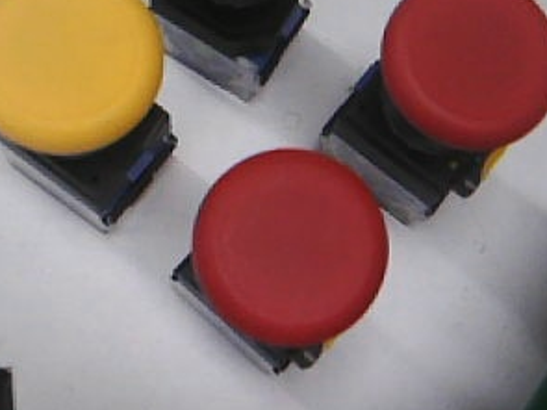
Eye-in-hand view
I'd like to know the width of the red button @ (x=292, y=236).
about 1.5 inches
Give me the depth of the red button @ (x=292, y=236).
about 6.9 inches
